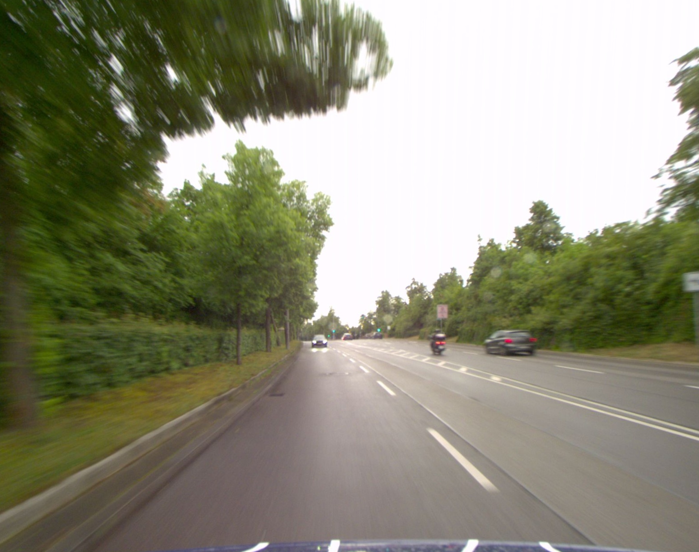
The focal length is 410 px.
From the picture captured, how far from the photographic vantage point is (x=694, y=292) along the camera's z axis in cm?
1434

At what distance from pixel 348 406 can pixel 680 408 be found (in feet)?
21.7

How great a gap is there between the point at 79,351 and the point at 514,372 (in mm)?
13495

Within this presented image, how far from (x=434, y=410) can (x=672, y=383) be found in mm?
7467

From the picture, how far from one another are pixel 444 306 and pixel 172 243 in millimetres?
36100

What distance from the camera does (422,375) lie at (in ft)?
48.2

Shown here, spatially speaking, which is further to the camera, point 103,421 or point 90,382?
point 90,382

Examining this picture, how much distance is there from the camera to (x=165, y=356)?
927 centimetres

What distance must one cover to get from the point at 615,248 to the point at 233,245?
20.5m

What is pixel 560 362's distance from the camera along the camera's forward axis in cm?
1819

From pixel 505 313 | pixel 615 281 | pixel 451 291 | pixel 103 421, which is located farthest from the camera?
pixel 451 291

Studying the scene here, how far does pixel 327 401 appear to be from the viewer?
9601 mm

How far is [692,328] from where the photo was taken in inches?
649

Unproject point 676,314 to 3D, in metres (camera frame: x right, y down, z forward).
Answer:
(13.60, 1.69, 17.43)

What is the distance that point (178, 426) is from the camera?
5.93 meters

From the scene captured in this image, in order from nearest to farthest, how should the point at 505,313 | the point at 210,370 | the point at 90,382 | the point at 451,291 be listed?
the point at 90,382, the point at 210,370, the point at 505,313, the point at 451,291

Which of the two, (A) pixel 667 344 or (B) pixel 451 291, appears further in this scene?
(B) pixel 451 291

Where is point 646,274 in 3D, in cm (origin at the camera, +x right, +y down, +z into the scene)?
(1503, 7, 2149)

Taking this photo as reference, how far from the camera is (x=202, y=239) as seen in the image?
12.6m

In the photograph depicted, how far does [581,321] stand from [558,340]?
229 cm

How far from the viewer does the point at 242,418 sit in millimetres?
7611

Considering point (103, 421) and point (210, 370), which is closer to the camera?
point (103, 421)

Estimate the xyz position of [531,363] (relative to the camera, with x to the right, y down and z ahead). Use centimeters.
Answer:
(814, 397, 1819)
